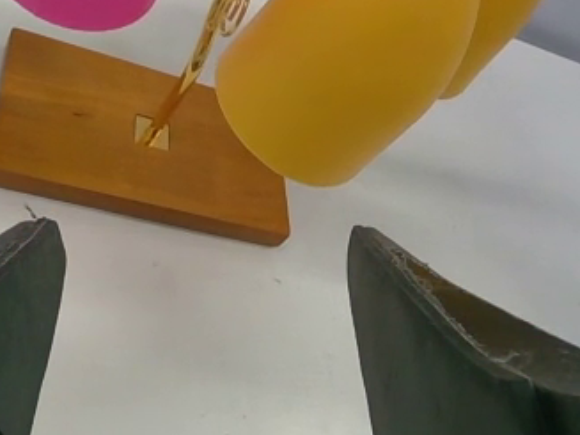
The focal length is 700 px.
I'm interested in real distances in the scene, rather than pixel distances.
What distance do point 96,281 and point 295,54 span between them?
22.5 centimetres

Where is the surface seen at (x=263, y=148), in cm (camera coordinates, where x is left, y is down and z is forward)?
(1.1, -2.8, 27.8)

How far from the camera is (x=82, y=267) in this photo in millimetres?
420

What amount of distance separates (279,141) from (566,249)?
520 millimetres

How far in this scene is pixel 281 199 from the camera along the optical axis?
510mm

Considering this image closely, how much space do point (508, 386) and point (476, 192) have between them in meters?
0.631

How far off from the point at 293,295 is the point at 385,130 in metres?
0.242

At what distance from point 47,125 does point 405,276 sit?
0.370 metres

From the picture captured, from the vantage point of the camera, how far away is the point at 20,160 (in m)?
0.410

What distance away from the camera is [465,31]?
0.839 ft

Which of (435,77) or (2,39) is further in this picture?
(2,39)

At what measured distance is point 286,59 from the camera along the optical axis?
260 mm

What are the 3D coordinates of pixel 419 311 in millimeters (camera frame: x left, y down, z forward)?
(-17, 13, 98)

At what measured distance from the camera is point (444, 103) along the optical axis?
73.4 cm

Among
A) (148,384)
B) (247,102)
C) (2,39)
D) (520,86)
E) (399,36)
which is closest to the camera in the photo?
(399,36)

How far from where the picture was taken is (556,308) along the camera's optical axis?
2.146 feet

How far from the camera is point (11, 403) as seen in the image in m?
0.116

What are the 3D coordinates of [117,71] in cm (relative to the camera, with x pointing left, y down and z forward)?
(12.5, -10.5, 48.9)

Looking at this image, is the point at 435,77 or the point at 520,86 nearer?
the point at 435,77

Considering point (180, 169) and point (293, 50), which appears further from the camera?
point (180, 169)

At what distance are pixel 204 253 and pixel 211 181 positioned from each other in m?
0.050

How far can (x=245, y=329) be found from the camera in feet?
1.516

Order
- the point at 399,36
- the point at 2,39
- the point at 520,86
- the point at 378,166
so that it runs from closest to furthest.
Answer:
the point at 399,36
the point at 2,39
the point at 378,166
the point at 520,86
